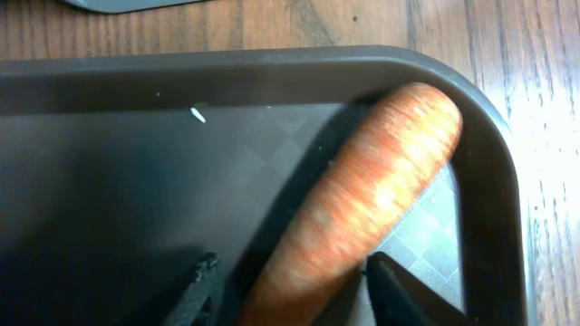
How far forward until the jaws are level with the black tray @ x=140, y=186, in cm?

2.0

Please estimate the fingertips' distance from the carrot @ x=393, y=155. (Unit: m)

0.048

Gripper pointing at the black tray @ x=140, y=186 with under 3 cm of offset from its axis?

No

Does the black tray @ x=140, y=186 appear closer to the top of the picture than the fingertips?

Yes

